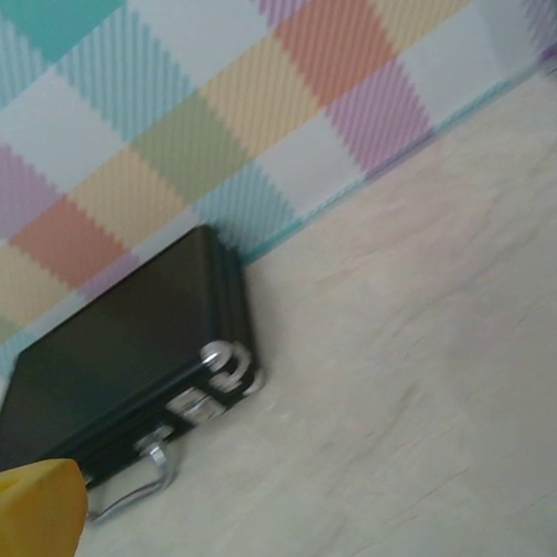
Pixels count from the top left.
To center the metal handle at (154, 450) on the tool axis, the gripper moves 14 cm left and 22 cm down.
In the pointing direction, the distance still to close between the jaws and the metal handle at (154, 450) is 24 cm.
